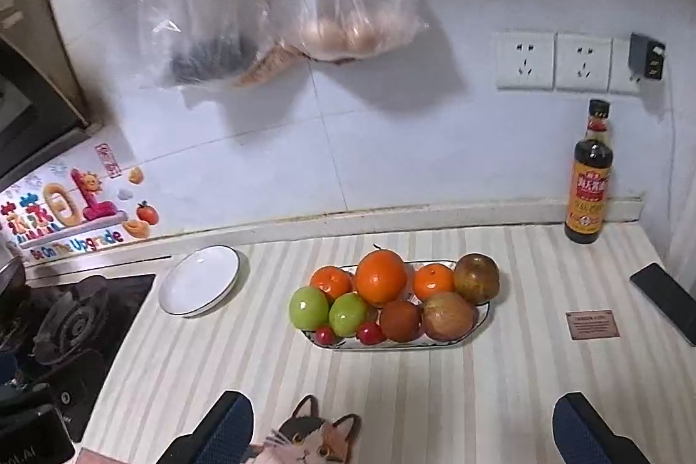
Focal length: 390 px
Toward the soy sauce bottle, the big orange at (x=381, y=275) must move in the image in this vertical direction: up.
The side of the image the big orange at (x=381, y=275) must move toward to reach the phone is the right.
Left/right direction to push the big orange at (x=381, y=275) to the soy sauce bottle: right.
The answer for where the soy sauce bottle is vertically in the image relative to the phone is up.
